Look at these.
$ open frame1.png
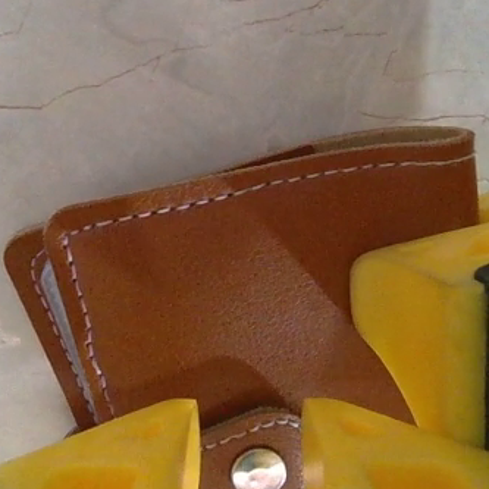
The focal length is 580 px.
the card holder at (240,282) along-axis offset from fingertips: 11 millimetres.
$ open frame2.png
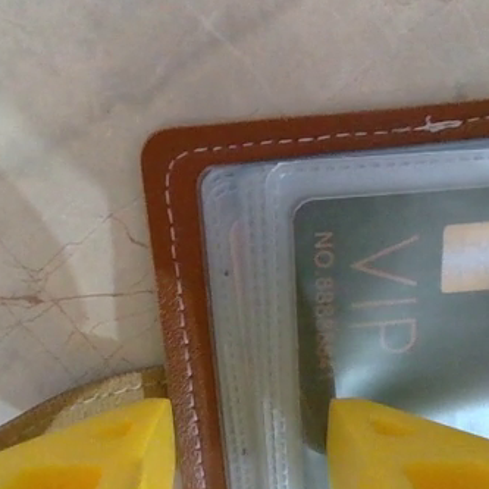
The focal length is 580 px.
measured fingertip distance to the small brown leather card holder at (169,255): 31 millimetres.
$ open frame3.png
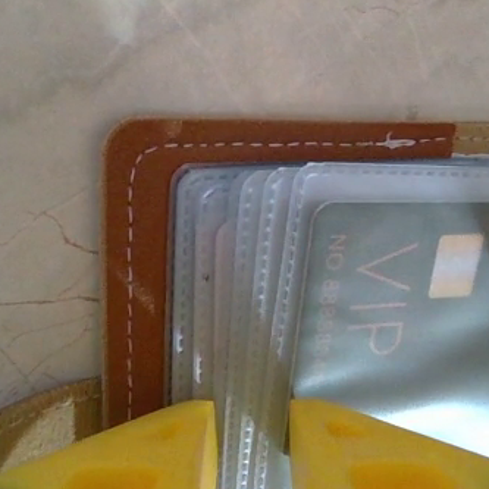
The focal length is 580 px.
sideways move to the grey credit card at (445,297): Right by 31 millimetres.
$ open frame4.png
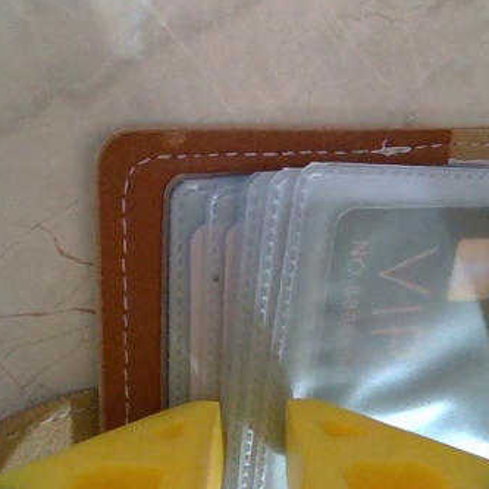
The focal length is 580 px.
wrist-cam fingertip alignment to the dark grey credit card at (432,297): Right by 29 millimetres and up by 19 millimetres.
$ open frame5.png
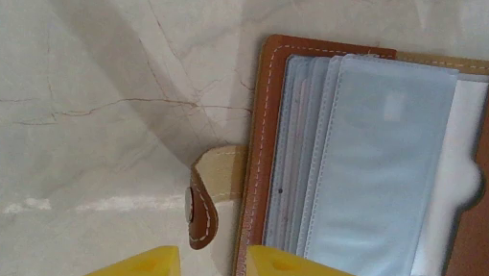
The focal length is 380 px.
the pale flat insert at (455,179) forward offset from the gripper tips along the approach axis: 65 millimetres.
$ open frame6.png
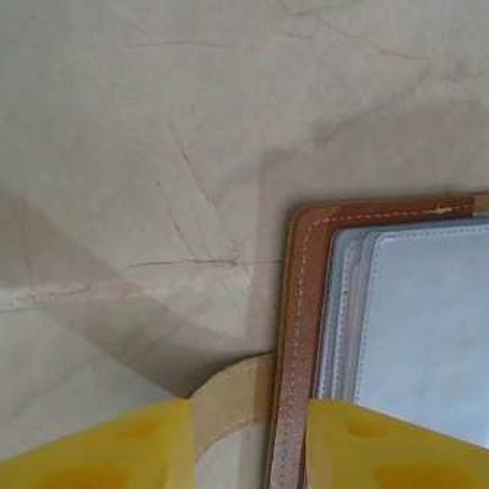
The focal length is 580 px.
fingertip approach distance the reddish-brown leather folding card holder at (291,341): 53 millimetres.
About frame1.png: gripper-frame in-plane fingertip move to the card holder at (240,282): Left by 2 millimetres and up by 21 millimetres.
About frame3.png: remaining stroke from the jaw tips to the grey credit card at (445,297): 9 millimetres.
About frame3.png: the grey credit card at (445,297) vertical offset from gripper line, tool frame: Up by 19 millimetres.
